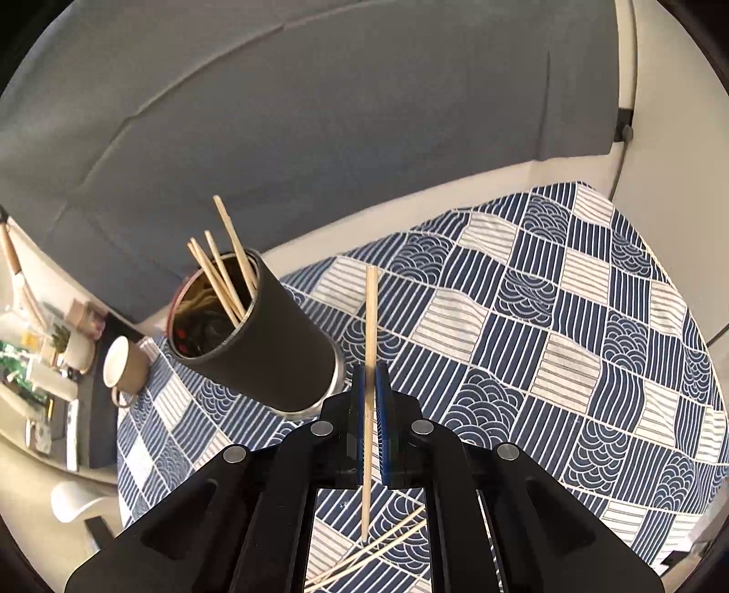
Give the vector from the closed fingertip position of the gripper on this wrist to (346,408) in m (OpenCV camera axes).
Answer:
(-0.007, -0.001, -0.039)

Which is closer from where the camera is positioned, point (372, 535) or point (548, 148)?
point (372, 535)

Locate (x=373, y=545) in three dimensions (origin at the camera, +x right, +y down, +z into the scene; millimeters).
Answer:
(10, 236, 199)

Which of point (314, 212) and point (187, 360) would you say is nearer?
point (187, 360)

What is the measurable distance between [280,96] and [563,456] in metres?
0.49

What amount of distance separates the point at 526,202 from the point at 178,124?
0.49m

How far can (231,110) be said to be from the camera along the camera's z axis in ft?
0.82

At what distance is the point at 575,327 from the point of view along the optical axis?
25.4 cm

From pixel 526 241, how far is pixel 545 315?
0.11m

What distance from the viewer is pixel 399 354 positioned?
0.998 ft

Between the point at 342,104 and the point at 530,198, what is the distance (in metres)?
0.30

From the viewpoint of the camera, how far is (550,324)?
0.874ft

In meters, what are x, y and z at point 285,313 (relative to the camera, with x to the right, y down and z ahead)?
(-0.061, 0.007, 0.215)

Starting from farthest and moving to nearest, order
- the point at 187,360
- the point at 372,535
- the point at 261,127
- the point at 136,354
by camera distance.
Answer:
the point at 136,354, the point at 261,127, the point at 372,535, the point at 187,360

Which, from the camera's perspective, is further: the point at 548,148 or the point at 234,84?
the point at 548,148

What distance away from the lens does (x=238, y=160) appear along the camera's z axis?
30.7 cm

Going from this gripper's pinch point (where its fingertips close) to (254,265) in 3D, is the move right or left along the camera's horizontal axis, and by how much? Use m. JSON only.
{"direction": "left", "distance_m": 0.088}

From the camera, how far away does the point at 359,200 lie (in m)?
0.41

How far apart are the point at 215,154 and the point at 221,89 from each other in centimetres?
9.0

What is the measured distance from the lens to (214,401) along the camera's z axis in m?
0.33

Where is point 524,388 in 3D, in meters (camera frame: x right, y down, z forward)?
(0.164, 0.086, 0.243)

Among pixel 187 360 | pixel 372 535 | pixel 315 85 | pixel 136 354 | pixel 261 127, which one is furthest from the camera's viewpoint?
pixel 136 354

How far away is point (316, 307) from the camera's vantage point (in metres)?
0.37

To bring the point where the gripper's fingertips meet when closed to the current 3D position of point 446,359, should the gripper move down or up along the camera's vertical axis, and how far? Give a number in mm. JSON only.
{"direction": "down", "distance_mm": 23}

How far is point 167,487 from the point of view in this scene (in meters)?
0.27

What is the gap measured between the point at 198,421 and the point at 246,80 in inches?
17.53

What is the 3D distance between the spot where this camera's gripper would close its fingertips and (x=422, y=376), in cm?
17.0
